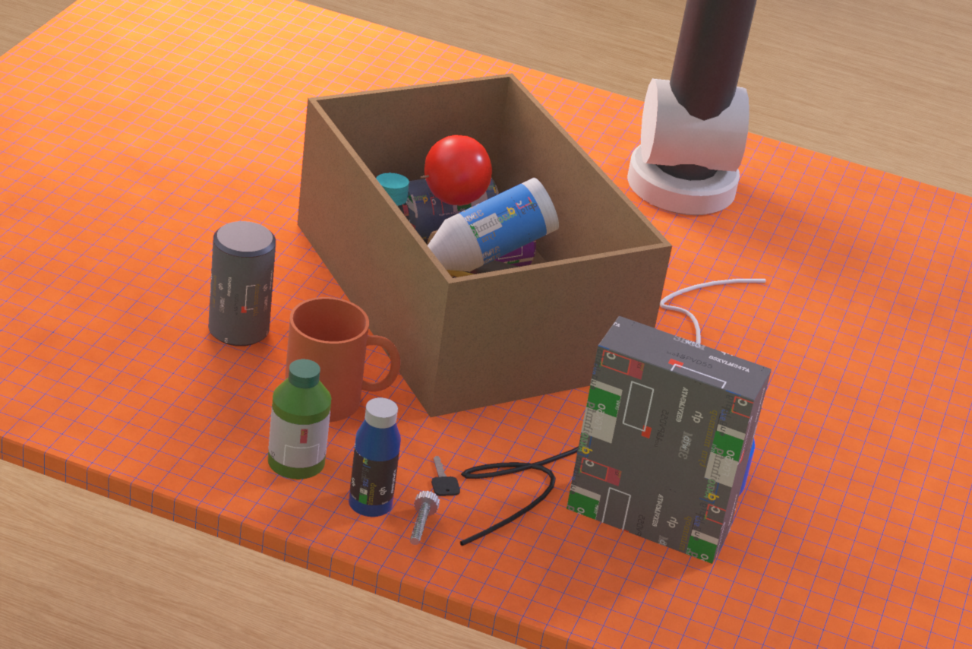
- Judging from the image, how far is the key near (444, 481) from the cylinder near (395, 187)?
(a) 0.4 m
(b) 1.6 m
(c) 0.8 m
- a
- Depth to the box near (666, 438), please.
(a) 1.9 m
(b) 3.7 m
- a
- Give the depth of the can near (241, 283) relative to the camera.
(a) 2.1 m
(b) 1.1 m
(c) 4.0 m
(d) 7.8 m
- a
- Give me the range from the camera to the cylinder near (395, 187).
(a) 4.9 m
(b) 2.3 m
(c) 3.3 m
- b
